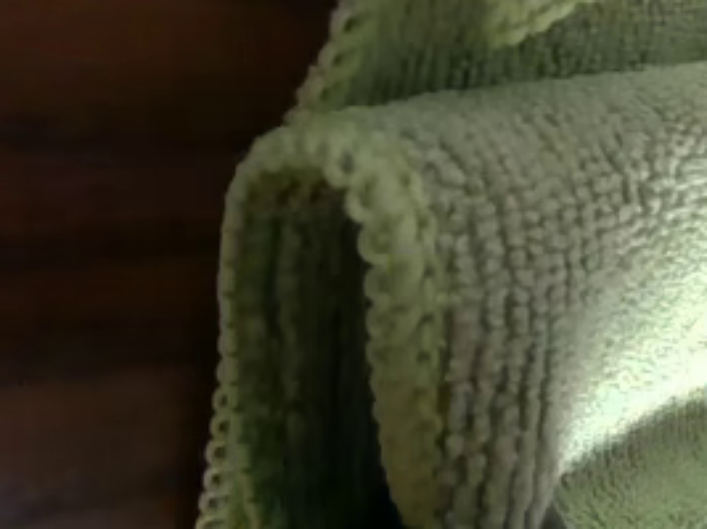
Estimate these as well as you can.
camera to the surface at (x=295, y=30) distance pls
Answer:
Estimated at 74 mm.
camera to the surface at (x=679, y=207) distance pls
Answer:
Estimated at 86 mm.
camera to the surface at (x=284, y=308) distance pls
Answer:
Estimated at 79 mm.
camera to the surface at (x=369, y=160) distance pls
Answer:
Estimated at 66 mm.
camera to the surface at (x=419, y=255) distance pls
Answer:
Estimated at 66 mm.
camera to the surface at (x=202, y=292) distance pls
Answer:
Estimated at 80 mm.
